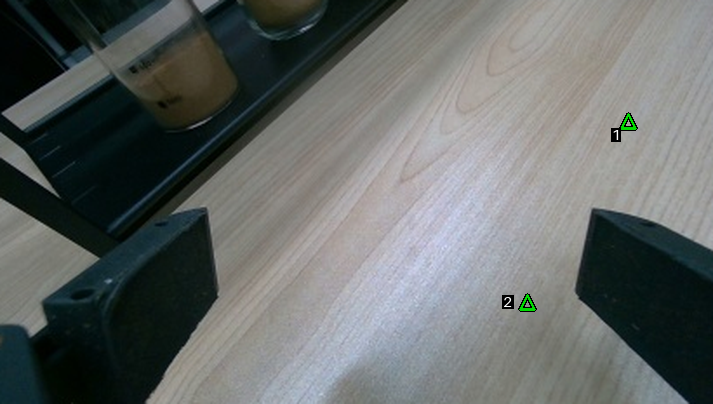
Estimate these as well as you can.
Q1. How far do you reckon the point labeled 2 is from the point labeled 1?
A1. 74 mm

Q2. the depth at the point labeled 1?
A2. 122 mm

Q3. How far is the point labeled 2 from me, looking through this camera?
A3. 95 mm

